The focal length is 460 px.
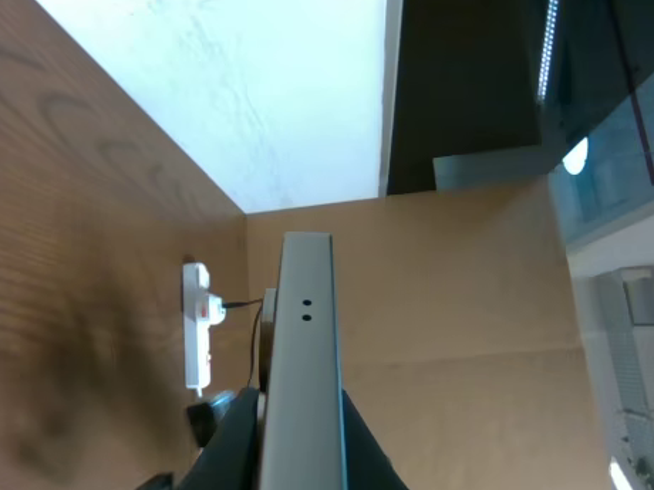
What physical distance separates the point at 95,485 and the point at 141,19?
0.511 m

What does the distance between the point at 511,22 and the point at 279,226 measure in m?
0.701

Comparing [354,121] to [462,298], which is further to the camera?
[462,298]

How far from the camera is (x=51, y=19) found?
0.478m

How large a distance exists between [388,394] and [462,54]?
2.422 ft

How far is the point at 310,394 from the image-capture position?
0.077 metres

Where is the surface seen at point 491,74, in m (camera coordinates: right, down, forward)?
(0.299, -0.313, 0.867)

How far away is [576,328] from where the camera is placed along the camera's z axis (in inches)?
42.10

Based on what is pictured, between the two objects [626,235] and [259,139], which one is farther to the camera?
[626,235]

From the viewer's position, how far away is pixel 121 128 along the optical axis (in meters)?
0.610

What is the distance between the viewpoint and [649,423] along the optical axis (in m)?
2.926

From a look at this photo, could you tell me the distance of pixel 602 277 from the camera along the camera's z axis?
10.849 feet

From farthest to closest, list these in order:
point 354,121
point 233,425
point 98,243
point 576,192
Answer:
point 576,192 > point 354,121 > point 98,243 > point 233,425

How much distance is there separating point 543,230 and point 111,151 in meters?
0.960

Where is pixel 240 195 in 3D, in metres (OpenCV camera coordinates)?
(-0.211, -0.121, 1.113)

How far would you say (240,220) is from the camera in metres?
1.197

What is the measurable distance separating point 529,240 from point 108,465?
986mm

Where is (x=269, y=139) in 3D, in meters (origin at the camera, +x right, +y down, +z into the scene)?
(-0.107, -0.192, 0.841)

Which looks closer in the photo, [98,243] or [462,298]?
[98,243]

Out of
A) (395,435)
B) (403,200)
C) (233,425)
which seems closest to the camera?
(233,425)

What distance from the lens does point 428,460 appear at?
1.049 meters

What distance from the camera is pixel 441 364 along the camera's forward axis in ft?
3.573

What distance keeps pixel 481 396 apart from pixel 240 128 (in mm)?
787
